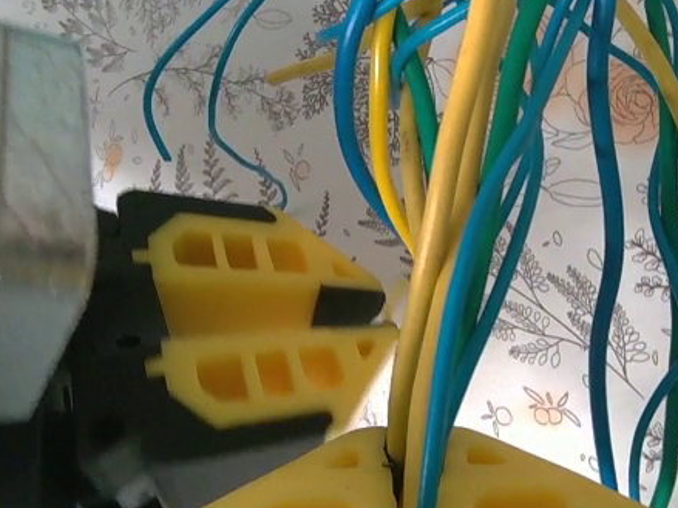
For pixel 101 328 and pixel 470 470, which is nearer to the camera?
pixel 470 470

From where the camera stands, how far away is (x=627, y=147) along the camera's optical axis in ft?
0.550

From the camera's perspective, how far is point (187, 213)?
152 mm

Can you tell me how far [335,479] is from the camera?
7.5 centimetres

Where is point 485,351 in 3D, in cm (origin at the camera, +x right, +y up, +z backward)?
(4.8, -3.2, -19.3)

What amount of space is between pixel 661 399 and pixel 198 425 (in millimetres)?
120

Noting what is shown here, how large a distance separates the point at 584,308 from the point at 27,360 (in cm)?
14.3

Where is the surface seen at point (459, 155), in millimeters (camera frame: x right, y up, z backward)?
(13, 11, -65)

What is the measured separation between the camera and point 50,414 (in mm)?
116

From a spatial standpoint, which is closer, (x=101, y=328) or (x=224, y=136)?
(x=101, y=328)

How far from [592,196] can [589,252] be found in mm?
17

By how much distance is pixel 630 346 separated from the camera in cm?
16.6

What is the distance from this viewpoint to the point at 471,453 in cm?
8.0

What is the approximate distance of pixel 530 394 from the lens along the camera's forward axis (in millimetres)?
184

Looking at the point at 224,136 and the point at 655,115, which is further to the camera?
the point at 224,136

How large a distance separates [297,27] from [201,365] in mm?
165

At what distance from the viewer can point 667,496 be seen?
14.6cm

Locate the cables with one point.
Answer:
(454, 169)
